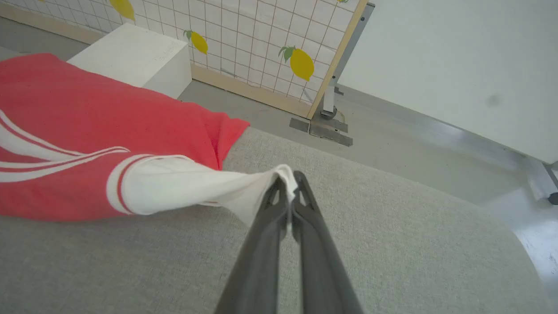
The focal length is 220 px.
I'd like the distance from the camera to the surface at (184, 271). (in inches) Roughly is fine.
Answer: 7
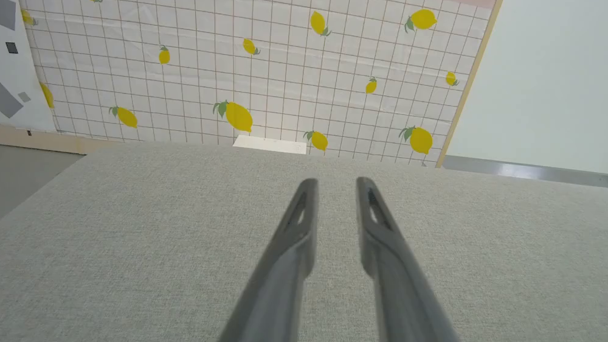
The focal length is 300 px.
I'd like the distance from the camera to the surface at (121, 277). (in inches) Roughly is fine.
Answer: 10
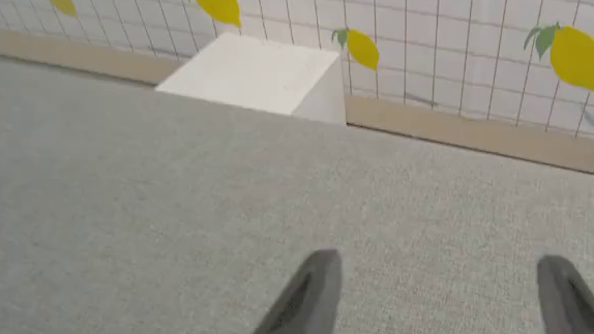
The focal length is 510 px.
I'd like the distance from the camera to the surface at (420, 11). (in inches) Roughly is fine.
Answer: 30
